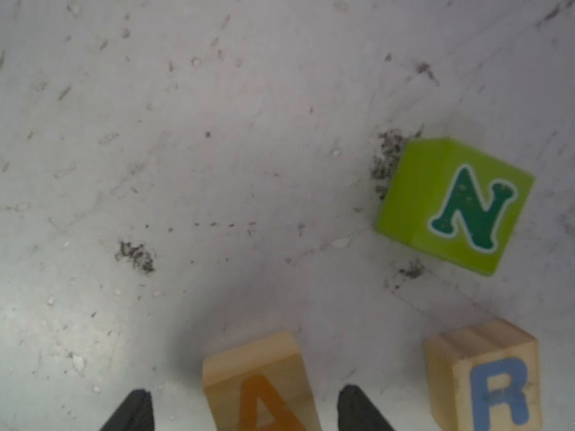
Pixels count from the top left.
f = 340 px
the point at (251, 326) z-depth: 113 millimetres
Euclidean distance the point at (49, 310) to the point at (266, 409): 72 millimetres
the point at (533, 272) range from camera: 136 millimetres
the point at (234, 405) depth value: 99 millimetres
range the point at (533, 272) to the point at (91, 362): 156 millimetres
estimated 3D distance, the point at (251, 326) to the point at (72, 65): 92 millimetres
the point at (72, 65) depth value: 90 millimetres
